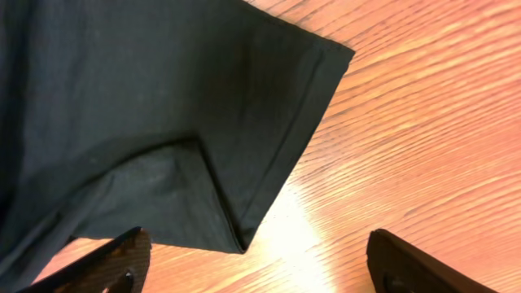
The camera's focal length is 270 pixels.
<question>How far forward, along the gripper's axis, is the dark fabric seen at x=167, y=93 from the tips of the jaws?</question>
<answer>It's 0.136 m.</answer>
<question>Shift the hand to face the dark fabric seen at x=167, y=93: how much over and up or down?</question>
<answer>Approximately 0.073 m left and 0.022 m up.</answer>
